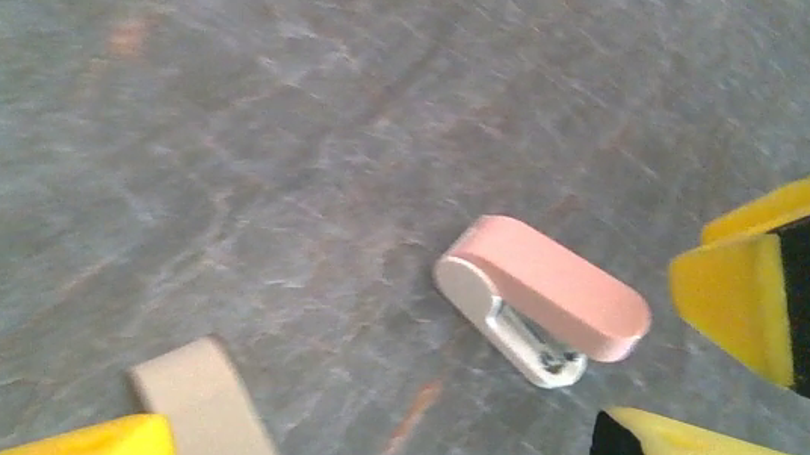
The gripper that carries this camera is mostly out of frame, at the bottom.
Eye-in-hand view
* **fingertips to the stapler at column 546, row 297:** 4.3 inches
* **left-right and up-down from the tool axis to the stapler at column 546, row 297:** right 2.0 inches, down 1.2 inches
